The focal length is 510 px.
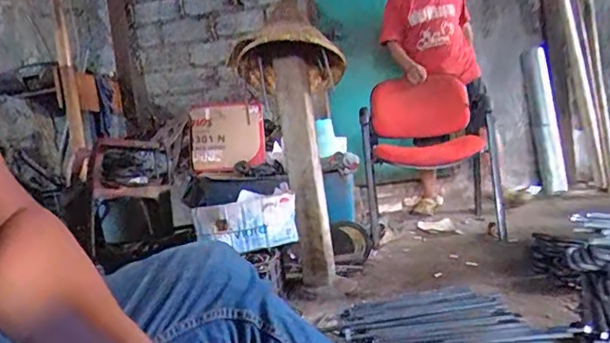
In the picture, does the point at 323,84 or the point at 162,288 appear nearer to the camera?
the point at 162,288

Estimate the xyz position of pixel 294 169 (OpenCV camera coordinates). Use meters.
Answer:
(-0.039, -0.008, 1.807)

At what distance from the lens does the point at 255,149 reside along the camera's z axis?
226.4 cm

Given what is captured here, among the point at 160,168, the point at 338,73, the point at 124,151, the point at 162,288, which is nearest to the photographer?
the point at 162,288

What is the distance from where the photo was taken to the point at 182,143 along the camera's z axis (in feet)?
8.22

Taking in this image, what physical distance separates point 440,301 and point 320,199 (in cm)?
66.1

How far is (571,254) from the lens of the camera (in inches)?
52.14

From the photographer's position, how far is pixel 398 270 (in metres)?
2.06

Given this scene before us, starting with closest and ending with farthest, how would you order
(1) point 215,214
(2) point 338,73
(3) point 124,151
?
(1) point 215,214 < (2) point 338,73 < (3) point 124,151

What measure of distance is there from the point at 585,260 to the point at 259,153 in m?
1.42

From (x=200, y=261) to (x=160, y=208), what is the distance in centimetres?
181.8

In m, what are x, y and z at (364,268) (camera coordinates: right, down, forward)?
(0.245, 0.395, 2.089)

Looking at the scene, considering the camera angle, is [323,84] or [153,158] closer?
[323,84]

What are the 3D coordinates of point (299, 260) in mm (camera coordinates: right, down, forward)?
(-21, 325, 1869)

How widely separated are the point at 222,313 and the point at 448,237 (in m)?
2.04

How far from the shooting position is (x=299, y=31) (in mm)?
1597

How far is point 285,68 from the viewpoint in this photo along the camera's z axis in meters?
1.79

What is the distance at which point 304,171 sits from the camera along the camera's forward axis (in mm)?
1802

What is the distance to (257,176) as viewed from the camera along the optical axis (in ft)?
7.16

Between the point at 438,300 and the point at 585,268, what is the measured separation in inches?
14.16

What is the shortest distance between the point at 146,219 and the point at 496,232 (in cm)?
169.0

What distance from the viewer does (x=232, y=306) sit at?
56.1 centimetres
